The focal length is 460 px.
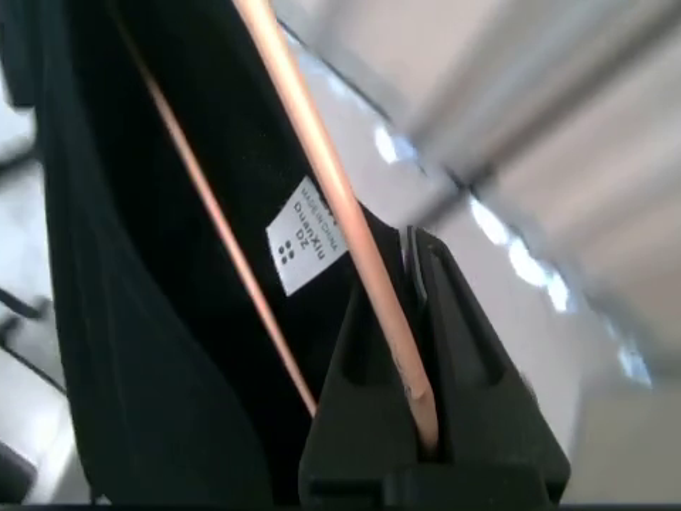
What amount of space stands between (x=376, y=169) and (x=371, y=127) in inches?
6.38

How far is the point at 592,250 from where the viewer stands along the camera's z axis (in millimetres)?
1412

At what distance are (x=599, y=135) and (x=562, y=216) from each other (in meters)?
0.307

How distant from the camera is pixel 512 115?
49.70 inches

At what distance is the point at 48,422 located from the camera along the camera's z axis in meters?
0.669

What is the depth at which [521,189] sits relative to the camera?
1431 millimetres

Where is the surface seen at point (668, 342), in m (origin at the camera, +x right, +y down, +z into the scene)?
(1.118, 0.297, 1.497)

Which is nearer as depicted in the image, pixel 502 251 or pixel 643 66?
pixel 643 66

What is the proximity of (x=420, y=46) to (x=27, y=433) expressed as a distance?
4.155ft

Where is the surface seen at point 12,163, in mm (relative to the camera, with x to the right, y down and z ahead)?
(-708, -198, 1023)

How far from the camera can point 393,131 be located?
1.509 m

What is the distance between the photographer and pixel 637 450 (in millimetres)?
1192

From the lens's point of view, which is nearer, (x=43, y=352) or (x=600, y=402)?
(x=43, y=352)

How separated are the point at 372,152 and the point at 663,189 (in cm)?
82.4

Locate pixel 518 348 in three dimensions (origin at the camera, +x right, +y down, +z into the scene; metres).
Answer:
(0.566, 0.295, 1.432)

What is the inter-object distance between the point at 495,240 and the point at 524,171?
0.906 feet

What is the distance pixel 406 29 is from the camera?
1.303 m

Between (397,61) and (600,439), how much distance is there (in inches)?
50.26

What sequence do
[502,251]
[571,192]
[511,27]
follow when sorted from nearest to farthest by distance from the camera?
[511,27] → [571,192] → [502,251]

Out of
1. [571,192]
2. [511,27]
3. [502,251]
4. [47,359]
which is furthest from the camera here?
[502,251]

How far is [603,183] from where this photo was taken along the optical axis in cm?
125.2

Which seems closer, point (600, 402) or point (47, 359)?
point (47, 359)

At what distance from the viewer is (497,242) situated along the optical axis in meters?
1.558
